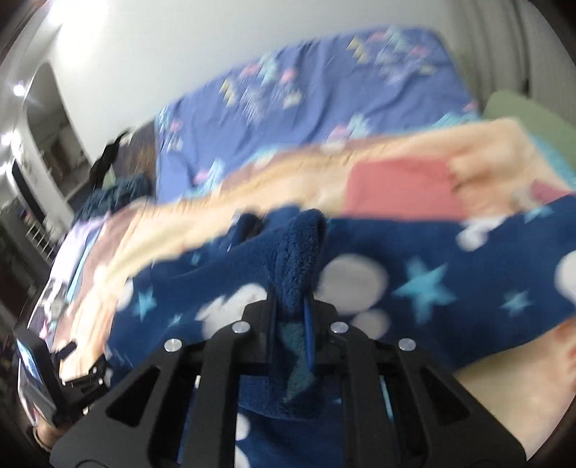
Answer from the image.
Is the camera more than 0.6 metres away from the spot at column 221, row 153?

Yes

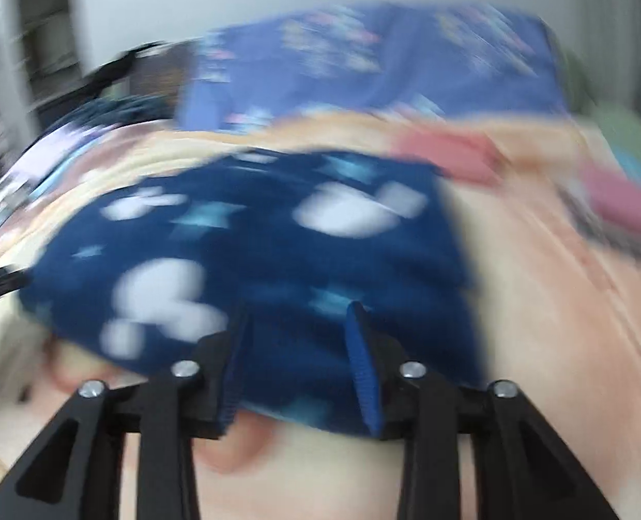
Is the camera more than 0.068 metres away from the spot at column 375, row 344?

Yes

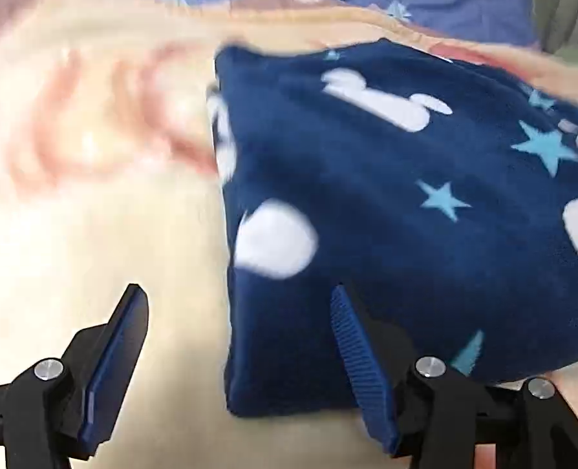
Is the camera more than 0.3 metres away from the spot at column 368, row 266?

No

